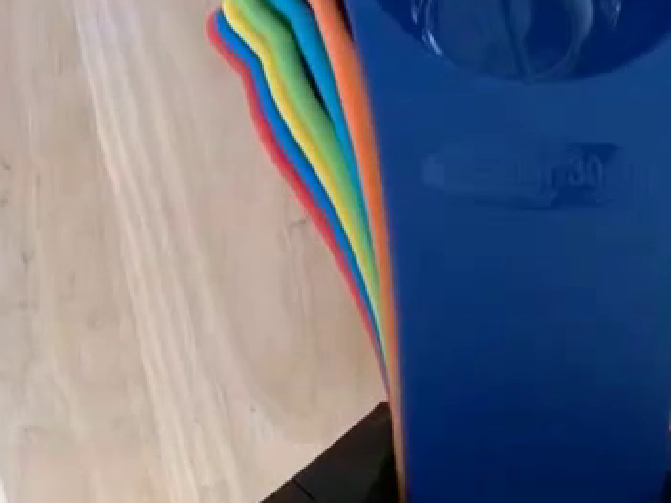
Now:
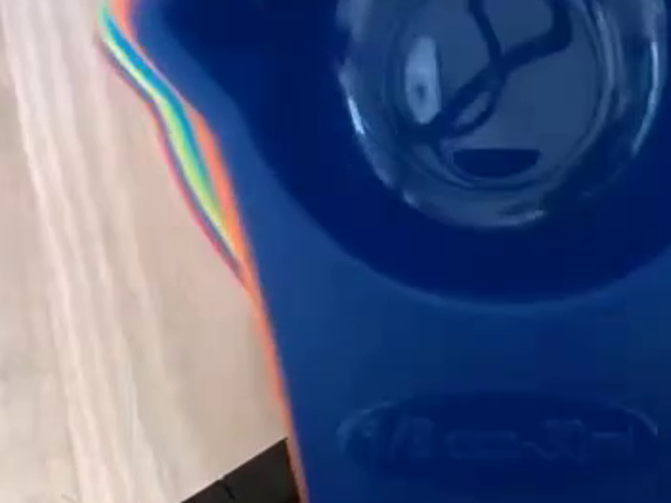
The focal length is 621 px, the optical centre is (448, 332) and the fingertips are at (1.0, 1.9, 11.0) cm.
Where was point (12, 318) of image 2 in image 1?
[96, 278]
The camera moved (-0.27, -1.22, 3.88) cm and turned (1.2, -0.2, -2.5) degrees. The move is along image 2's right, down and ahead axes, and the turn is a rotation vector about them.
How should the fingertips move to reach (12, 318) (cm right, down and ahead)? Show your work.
Match in image 1: (96, 278)
Lens distortion: small
Without the rotation = (96, 278) rotated by (-1.2, 0.2, 2.5) degrees = (102, 276)
Parallax in x = 102 - 12 = 90 px
Pixels from centre = 102 - 448 = -346 px
Depth = (focal length * move right - pixels from centre * move ahead) / parallax = (621 * (-0.27) - (-346) * 3.88) / 90 = (-167.67 - (-1342.48)) / 90 = 1174.81 / 90 = 13.1 cm
Right of the camera ~ -9.4 cm
Down from the camera ~ -0.3 cm
Offset = (right, down, depth) - fingertips = (-9.4, -0.3, 13.1) - (1.0, 1.9, 11.0) = (-10.4, -2.2, 2.1) cm
Between the fingers? no
